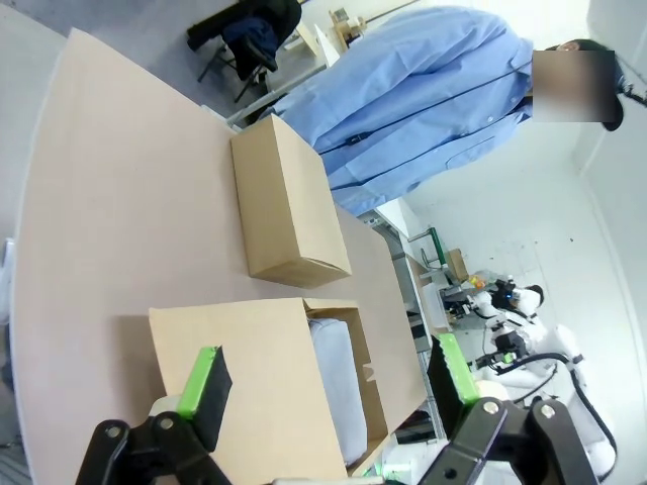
what is distance of the spot at pixel [160, 348] to the camera
(in m) -> I'd say 0.28 m.
The spot at pixel [542, 200] vs the spot at pixel [61, 64]: is the first one farther from the camera? Write 1 for yes and 0 for no. -> 1
Let me know the depth of the spot at pixel [575, 206]. (in m) -> The spot at pixel [575, 206] sits about 3.00 m away.
Which one is closer up, the spot at pixel [631, 295] or the spot at pixel [239, 168]? -> That's the spot at pixel [239, 168].
If I'm looking through this camera, how far away is the spot at pixel [468, 179], in m? -> Around 3.38 m.
